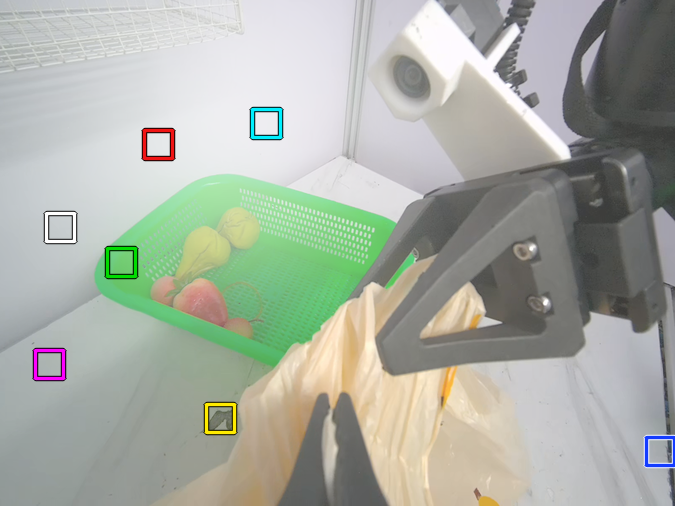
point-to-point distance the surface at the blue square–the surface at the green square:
70 cm
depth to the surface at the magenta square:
35 cm
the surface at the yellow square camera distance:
33 cm
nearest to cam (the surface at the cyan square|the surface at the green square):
The surface at the green square
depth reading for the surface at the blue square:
35 cm
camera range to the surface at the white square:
37 cm
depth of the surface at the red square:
42 cm
